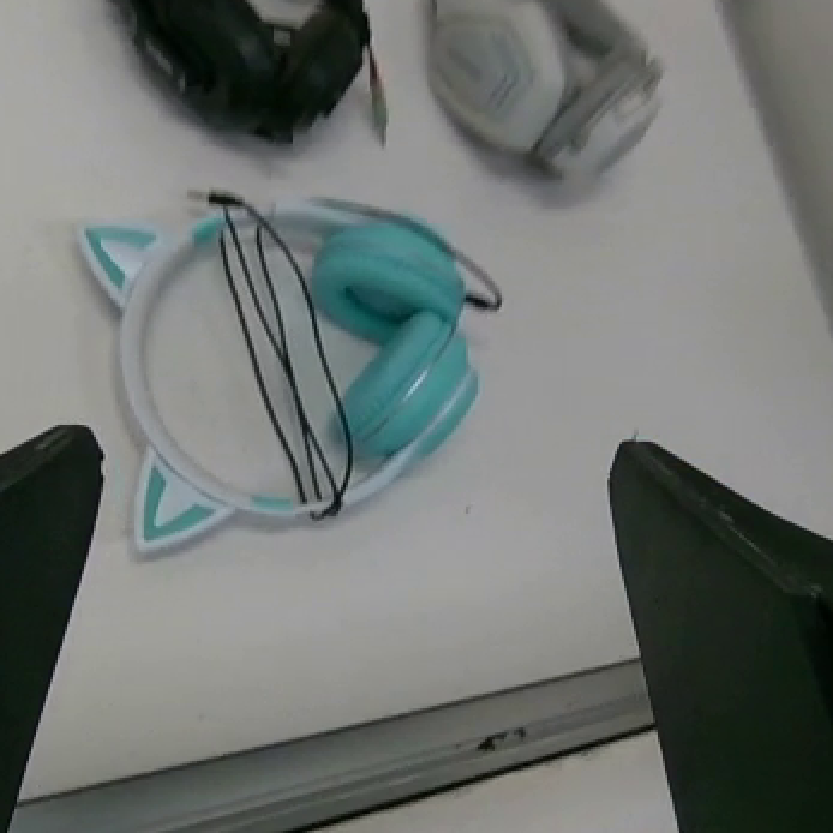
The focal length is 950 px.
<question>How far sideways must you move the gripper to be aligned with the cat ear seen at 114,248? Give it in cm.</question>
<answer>left: 14</answer>
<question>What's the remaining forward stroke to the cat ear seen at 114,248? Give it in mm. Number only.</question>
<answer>270</answer>
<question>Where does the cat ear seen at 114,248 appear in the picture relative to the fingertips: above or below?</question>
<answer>above</answer>
